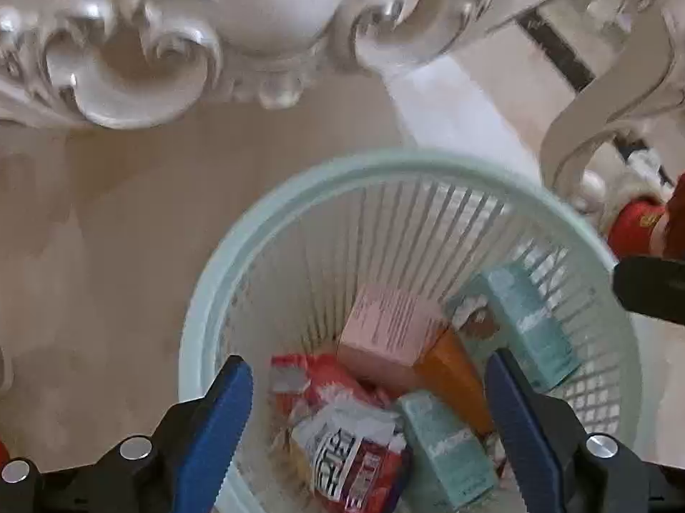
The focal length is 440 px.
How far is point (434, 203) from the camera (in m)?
0.28
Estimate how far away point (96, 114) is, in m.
0.17
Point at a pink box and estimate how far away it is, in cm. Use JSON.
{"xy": [389, 329], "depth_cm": 32.1}
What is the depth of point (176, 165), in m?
0.51
